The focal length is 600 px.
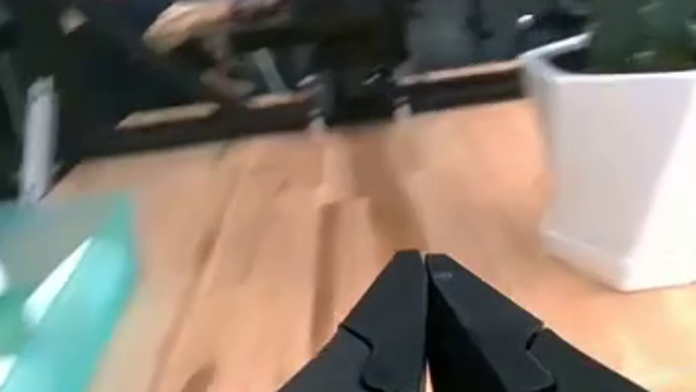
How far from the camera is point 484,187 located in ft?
1.739

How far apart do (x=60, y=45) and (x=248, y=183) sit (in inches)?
11.75

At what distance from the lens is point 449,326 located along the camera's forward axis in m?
0.081

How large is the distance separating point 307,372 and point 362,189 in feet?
1.639

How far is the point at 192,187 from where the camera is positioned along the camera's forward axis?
631 mm

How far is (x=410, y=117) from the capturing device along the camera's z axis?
2.386 feet

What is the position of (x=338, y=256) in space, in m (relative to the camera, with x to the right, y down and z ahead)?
(-0.006, 0.045, 0.463)

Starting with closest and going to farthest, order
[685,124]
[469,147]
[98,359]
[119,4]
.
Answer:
1. [685,124]
2. [98,359]
3. [469,147]
4. [119,4]

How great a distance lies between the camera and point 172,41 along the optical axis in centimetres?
123.7

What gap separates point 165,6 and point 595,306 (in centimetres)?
117.8

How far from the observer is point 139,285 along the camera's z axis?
18.32 inches

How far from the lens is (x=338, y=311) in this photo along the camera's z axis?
397 millimetres

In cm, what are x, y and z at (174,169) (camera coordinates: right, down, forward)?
(-19.6, -3.1, 68.6)

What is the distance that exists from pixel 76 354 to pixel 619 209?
33.7cm

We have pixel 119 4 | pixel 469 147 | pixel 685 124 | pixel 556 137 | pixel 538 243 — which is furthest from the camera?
pixel 119 4

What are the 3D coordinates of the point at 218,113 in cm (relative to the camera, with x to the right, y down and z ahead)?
(-16.3, -10.5, 76.4)

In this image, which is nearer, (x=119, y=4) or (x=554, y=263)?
(x=554, y=263)

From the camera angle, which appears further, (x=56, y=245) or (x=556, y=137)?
(x=56, y=245)

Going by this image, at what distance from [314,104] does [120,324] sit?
0.402 metres

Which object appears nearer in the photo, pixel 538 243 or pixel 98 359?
pixel 98 359

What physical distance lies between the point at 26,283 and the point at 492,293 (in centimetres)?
49.8

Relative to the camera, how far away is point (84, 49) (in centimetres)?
71.1

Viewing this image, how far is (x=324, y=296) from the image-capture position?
41.5cm
